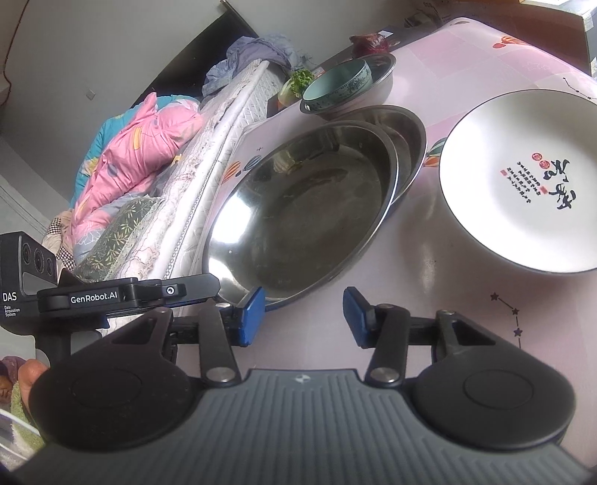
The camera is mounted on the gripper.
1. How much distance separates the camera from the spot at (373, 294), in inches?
8.3 inches
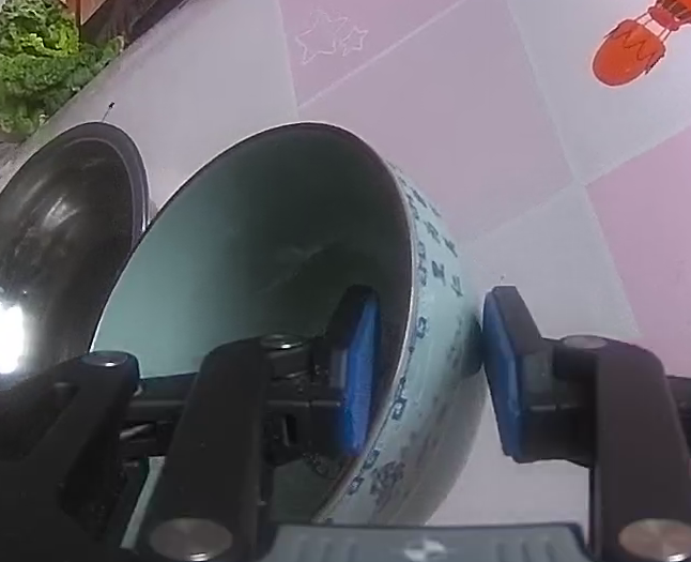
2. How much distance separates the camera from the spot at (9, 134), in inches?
22.3 inches
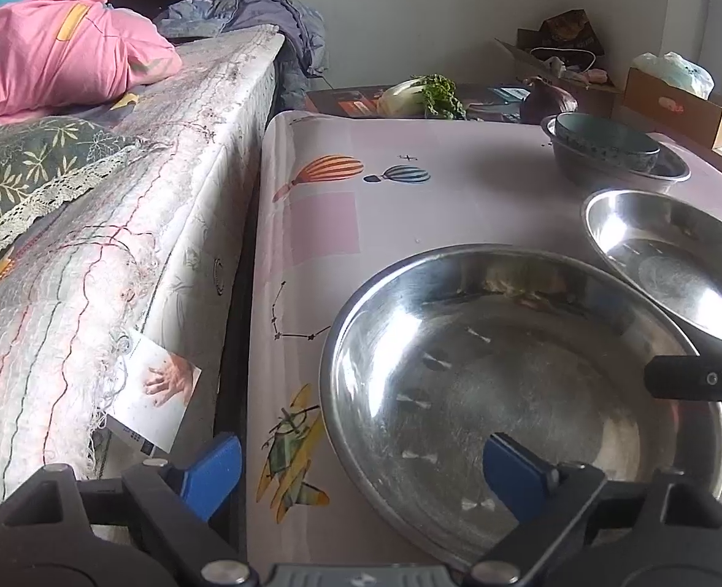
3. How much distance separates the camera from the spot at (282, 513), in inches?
7.4 inches
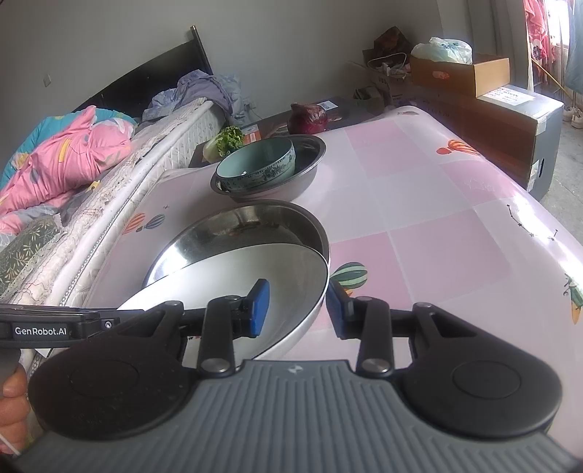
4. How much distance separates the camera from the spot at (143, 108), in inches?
65.7 inches
